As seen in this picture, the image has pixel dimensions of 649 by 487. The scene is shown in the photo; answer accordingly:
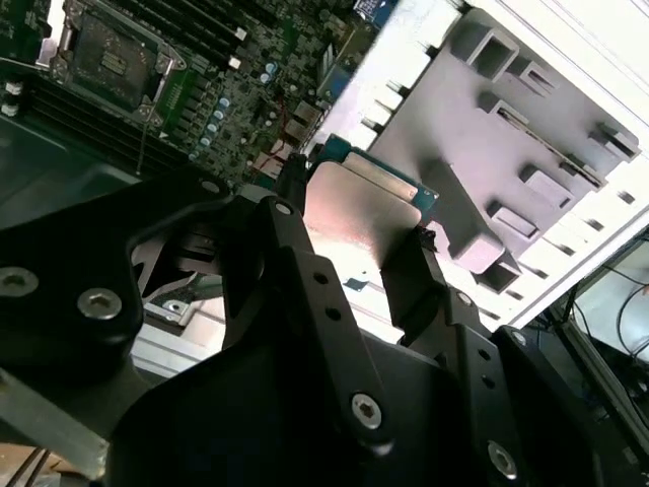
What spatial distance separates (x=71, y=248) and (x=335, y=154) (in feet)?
0.28

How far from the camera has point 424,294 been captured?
129mm

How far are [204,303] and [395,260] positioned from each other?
0.555 ft

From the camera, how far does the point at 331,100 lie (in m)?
0.24

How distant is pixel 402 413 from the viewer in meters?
0.07

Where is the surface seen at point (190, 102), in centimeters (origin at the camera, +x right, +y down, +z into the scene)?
(-11.3, -11.8, 34.1)

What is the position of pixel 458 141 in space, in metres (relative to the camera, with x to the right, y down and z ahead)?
(0.129, -0.095, 0.382)

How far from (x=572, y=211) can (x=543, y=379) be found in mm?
405

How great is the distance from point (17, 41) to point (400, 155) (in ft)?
1.10

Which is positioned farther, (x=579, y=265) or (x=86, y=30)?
(x=579, y=265)

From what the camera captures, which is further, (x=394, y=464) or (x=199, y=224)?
(x=199, y=224)

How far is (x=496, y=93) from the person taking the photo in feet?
1.17

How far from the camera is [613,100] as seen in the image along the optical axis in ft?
1.20

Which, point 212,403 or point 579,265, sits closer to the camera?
point 212,403

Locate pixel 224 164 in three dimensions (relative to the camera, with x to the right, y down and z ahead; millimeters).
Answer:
(-92, -72, 379)

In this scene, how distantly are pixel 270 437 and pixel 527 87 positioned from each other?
0.39m

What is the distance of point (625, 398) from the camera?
1164 mm

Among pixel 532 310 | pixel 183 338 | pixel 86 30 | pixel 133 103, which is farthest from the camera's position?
pixel 532 310

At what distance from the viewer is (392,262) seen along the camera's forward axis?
155mm

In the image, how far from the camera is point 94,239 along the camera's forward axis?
0.07 meters

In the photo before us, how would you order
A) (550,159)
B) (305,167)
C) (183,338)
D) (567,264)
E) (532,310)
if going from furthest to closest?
(532,310) > (567,264) > (550,159) > (183,338) > (305,167)

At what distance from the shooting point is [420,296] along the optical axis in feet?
0.43

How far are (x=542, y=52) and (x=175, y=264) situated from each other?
370mm
